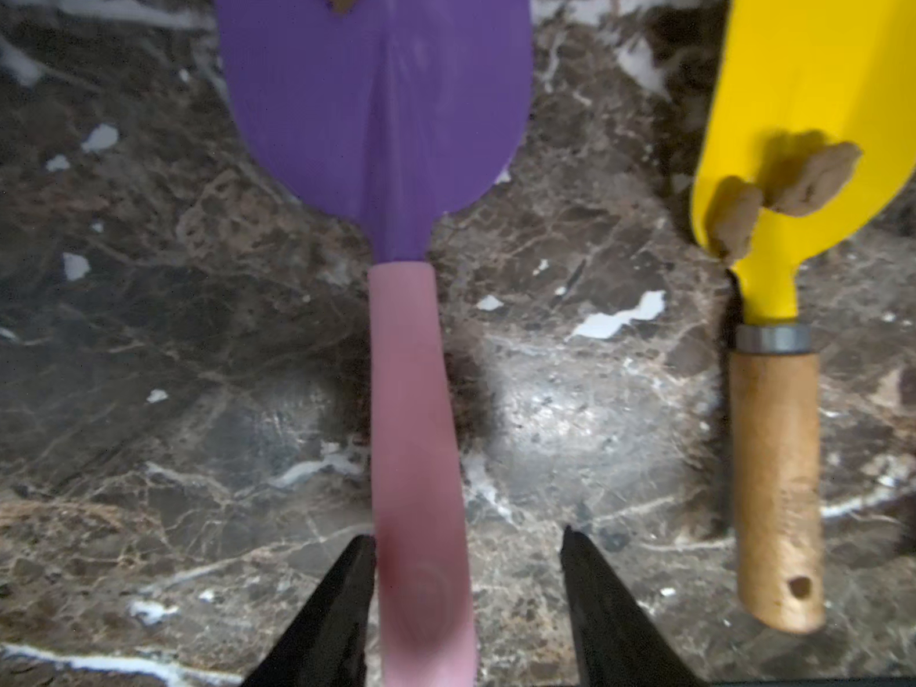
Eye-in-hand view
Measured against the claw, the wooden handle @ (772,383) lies right.
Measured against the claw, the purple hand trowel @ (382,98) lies left.
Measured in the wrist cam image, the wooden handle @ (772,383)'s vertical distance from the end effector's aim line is 2.3 centimetres up.
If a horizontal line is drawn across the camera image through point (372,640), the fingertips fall above it.
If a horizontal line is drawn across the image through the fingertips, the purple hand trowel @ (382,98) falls above it.
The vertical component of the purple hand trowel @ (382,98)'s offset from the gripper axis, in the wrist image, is 9.2 centimetres up.
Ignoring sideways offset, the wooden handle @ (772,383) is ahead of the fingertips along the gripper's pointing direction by 3.3 centimetres.
